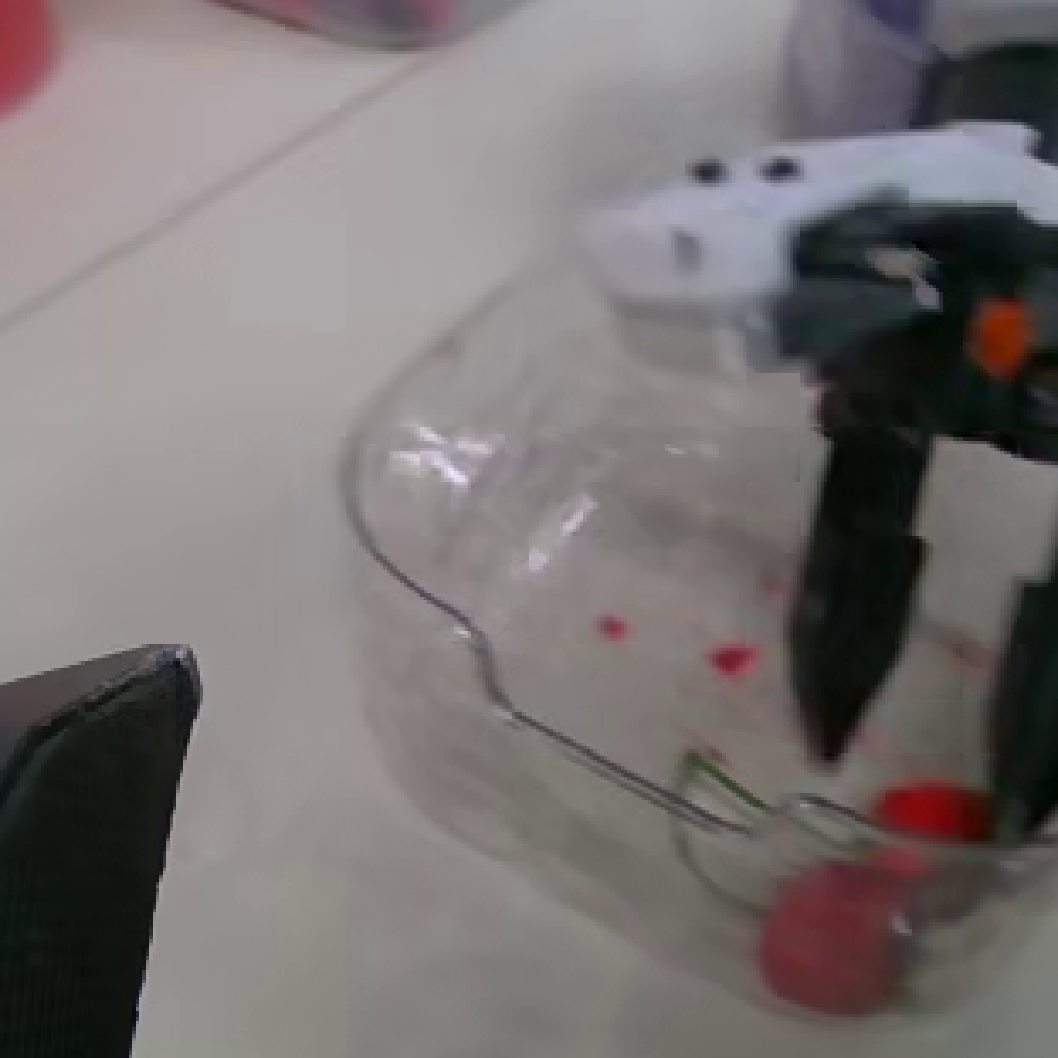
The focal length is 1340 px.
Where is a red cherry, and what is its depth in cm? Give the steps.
Position in the image: (835, 944)
Opposite edges: (761, 939), (903, 939)
Apparent size = 903 − 761 = 142 px
Physical size ≈ 2.5 cm
Distance = focal length × physical size / apparent size = 1340 × 2.5 / 142 = 23.6 cm
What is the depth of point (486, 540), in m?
0.33
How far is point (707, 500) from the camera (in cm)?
34.7
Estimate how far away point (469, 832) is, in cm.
27.2
